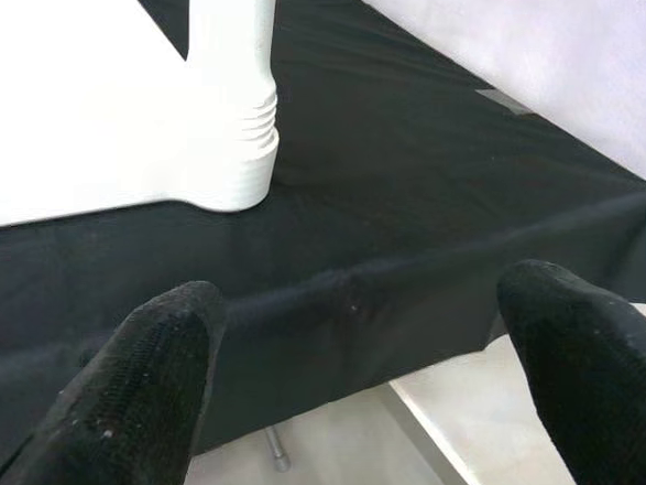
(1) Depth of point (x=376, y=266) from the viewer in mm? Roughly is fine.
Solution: 282 millimeters
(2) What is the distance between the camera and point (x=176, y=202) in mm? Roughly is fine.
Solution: 272 millimeters
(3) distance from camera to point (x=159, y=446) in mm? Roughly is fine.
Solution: 66 millimeters
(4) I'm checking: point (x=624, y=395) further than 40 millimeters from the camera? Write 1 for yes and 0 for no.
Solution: 1
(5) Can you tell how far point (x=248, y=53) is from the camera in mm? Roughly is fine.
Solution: 239 millimeters
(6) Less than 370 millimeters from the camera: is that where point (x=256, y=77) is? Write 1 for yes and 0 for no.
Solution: 1
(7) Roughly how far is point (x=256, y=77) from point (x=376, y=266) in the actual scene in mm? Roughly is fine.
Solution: 132 millimeters
